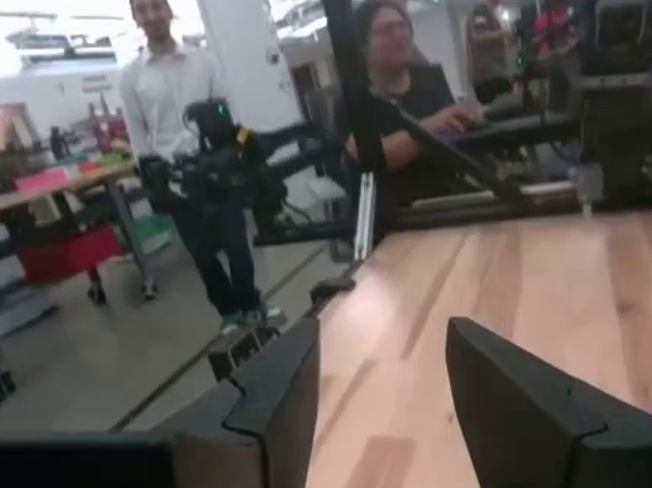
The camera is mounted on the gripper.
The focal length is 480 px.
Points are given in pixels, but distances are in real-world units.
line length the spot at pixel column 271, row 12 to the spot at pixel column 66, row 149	178.5 centimeters.
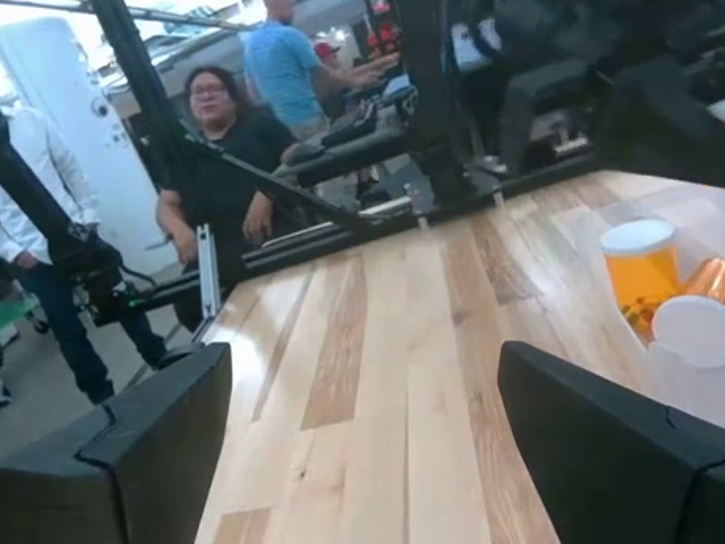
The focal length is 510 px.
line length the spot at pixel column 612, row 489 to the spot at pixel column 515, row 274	46.2 centimeters.
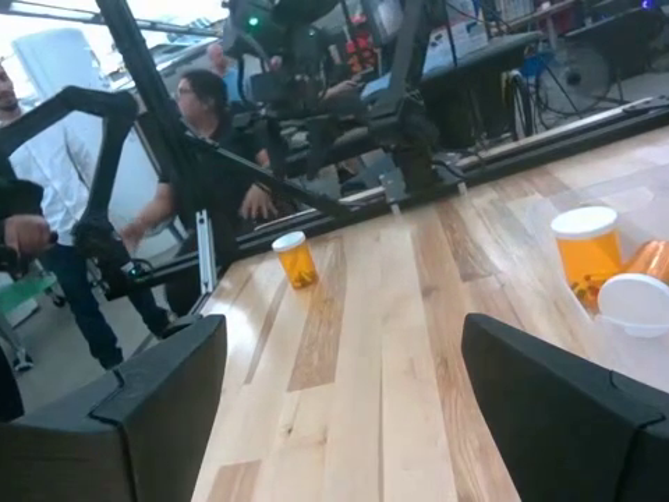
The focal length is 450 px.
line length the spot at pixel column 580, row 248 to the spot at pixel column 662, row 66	405.1 centimeters.
